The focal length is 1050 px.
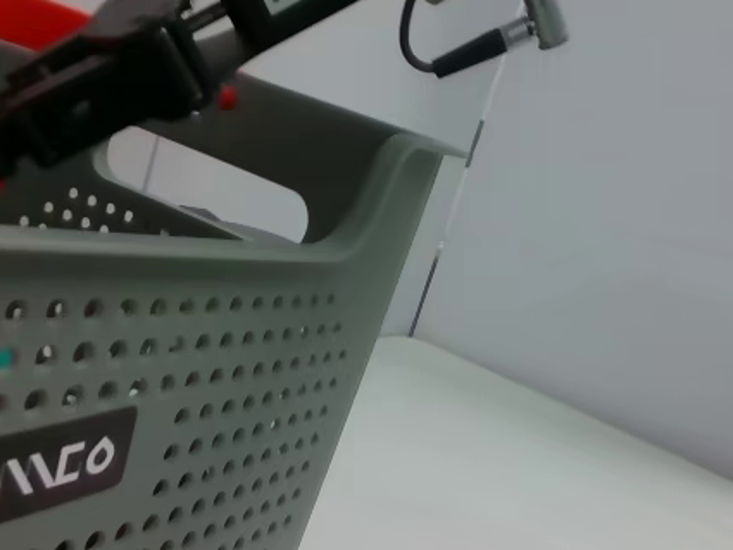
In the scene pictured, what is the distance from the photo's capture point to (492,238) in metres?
0.938

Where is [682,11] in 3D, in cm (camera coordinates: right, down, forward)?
(25.8, -21.6, 86.5)

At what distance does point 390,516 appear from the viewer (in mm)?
545

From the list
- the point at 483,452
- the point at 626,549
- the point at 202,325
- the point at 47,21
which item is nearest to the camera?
the point at 202,325

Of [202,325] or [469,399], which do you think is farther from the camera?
[469,399]

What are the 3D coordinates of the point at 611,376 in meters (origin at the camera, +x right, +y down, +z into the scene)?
(0.210, 0.087, 0.893)

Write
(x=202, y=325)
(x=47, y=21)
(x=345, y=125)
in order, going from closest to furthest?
1. (x=202, y=325)
2. (x=345, y=125)
3. (x=47, y=21)

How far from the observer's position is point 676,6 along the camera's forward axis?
867 mm

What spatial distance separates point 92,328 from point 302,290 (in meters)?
0.083

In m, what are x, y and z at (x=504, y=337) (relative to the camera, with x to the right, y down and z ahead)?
(0.123, 0.056, 0.934)

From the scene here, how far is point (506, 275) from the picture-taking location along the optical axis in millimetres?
933

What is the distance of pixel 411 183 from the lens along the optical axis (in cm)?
32.9

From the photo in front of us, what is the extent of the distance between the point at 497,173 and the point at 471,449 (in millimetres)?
318

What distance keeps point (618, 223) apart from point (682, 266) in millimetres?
64

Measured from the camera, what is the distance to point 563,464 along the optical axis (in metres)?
0.727

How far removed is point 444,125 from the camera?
88.4 cm

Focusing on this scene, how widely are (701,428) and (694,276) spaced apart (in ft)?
0.413

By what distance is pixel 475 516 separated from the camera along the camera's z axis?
581 mm

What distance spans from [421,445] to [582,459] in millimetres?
147

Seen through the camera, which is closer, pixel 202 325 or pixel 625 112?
pixel 202 325

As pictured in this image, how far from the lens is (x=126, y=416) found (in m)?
0.253

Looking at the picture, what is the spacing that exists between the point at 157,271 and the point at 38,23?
27.2cm

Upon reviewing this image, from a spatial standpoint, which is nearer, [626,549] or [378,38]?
[626,549]
